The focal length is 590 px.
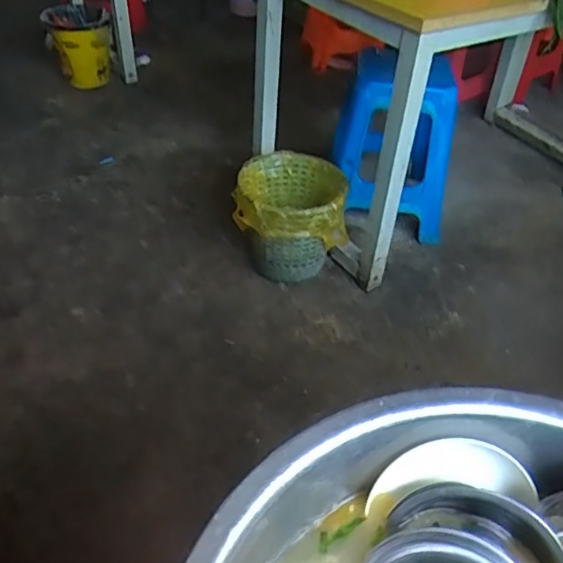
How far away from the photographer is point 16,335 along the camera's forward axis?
153.6cm

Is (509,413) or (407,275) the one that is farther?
(407,275)

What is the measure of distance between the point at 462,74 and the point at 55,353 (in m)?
2.007

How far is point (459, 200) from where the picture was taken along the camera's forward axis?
7.006 feet

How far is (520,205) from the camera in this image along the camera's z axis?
2.106m

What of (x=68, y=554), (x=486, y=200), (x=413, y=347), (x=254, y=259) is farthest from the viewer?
(x=486, y=200)

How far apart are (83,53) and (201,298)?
62.35 inches

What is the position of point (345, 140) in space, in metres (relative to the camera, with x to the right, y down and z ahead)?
(0.193, -0.427, 1.779)

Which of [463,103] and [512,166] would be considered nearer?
[512,166]

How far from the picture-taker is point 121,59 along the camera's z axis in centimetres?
254.3

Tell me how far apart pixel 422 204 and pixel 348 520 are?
1.356m

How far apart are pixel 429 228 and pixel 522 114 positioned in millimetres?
954

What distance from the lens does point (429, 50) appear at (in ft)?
4.053

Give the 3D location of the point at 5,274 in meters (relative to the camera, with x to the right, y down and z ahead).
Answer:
(-0.813, -0.021, 1.736)

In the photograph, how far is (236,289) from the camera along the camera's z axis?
1.649 meters

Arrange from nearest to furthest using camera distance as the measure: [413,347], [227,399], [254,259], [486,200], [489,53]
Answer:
[227,399] → [413,347] → [254,259] → [486,200] → [489,53]

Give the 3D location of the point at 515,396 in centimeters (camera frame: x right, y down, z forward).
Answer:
(23.0, 11.4, 58.0)

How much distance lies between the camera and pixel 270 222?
59.52 inches

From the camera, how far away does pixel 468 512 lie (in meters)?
0.583

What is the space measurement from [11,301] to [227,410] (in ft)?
2.419

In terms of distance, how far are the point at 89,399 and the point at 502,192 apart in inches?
63.82

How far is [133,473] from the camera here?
119.1 centimetres

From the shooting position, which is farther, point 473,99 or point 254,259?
point 473,99
